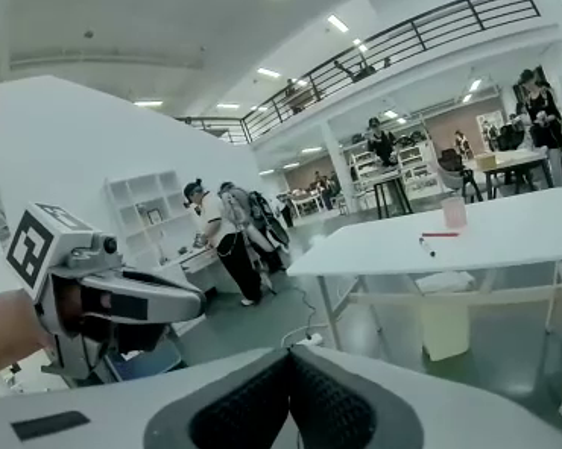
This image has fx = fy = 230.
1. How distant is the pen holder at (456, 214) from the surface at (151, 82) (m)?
A straight line from the surface at (151, 82) to the pen holder at (456, 214) would be 7.036 meters long.
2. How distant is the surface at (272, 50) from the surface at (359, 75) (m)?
A straight line from the surface at (359, 75) to the surface at (272, 50) would be 2.418 meters long.
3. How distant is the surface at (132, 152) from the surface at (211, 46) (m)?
A straight line from the surface at (211, 46) to the surface at (132, 152) would be 4.131 meters long.
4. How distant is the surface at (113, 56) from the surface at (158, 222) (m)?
A straight line from the surface at (158, 222) to the surface at (113, 56) would be 4.478 meters long.
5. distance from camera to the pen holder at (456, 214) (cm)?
The camera sees the pen holder at (456, 214) at a depth of 69.4 centimeters.
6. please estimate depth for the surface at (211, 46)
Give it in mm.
The camera sees the surface at (211, 46) at a depth of 4799 millimeters.
